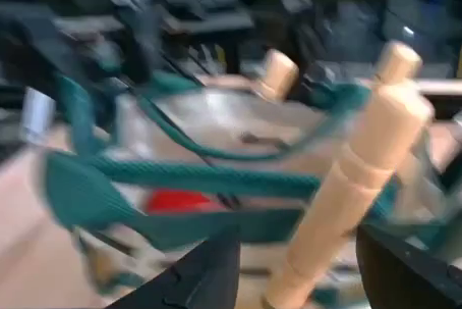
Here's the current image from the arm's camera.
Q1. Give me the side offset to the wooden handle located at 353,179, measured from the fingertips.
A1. Probably 1.3 cm to the right.

